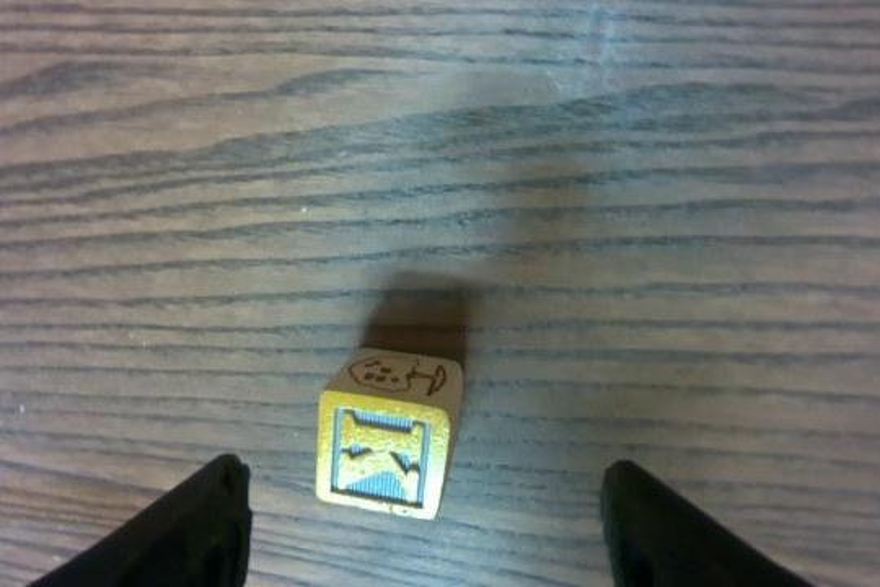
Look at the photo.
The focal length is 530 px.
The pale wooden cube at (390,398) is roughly 3 centimetres across.
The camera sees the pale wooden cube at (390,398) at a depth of 12 centimetres.
